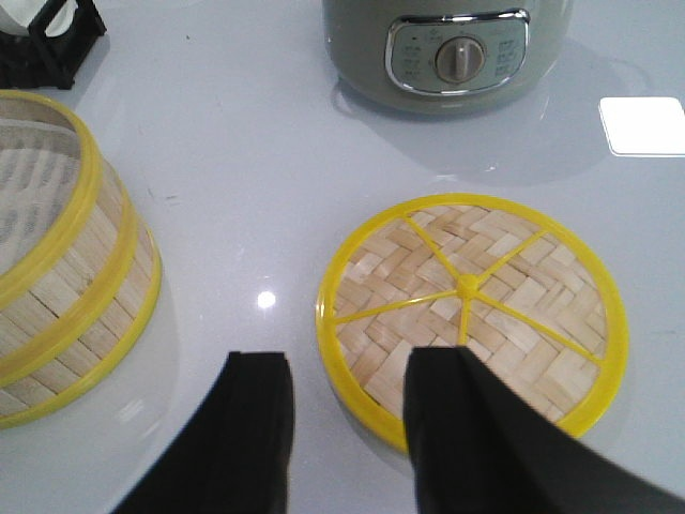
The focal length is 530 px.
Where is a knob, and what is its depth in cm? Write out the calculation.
Pixel: (460, 58)
Edges: (436, 59), (484, 59)
Span in the image = 484 − 436 = 48 px
Physical span ≈ 4.1 cm
Distance from the camera = focal length × physical span / span in the image = 530 × 4.1 / 48 = 45.3 cm
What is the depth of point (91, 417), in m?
0.381
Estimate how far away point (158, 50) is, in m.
0.651
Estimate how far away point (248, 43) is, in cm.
64.7
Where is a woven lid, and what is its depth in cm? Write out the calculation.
Pixel: (482, 273)
Edges: (318, 329), (620, 307)
Span in the image = √((620 − 318)² + (329 − 307)²) = 303 px
Physical span ≈ 21.7 cm
Distance from the camera = focal length × physical span / span in the image = 530 × 21.7 / 303 = 38.0 cm
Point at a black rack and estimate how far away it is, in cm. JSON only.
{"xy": [36, 59], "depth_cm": 60.5}
